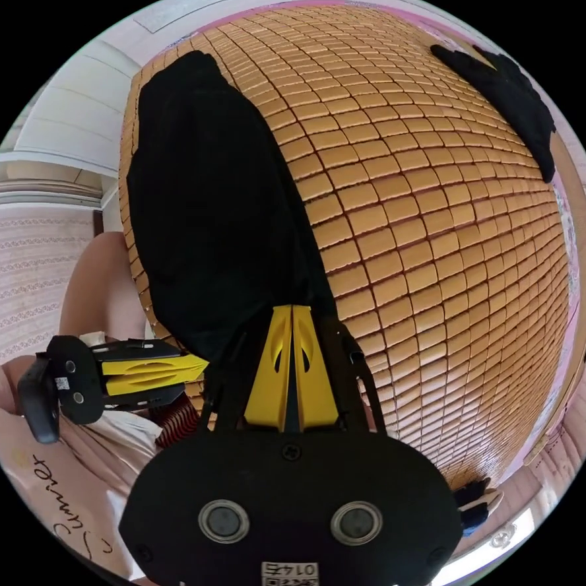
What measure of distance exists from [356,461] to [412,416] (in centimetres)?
24.2

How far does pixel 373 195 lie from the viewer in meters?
0.156

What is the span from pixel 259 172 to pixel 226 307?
138 millimetres

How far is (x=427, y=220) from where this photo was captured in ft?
0.501

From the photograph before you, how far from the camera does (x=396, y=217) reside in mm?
157

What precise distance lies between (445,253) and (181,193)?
0.291 metres

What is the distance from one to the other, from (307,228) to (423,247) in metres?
0.119

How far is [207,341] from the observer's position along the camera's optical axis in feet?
0.639

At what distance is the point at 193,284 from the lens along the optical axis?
18.0 cm

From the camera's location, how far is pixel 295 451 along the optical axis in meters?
0.042

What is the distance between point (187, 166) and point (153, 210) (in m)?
0.066

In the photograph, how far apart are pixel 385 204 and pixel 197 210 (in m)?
0.188

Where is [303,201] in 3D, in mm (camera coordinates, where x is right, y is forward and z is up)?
(10, 164, 87)

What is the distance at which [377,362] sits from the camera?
7.03 inches

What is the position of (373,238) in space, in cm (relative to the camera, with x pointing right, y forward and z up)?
(7.6, 16.2, 5.2)

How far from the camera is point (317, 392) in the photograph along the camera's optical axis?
0.064 m

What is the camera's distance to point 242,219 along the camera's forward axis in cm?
16.5

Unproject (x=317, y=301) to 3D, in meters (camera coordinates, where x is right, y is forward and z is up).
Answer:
(0.024, 0.176, -0.008)
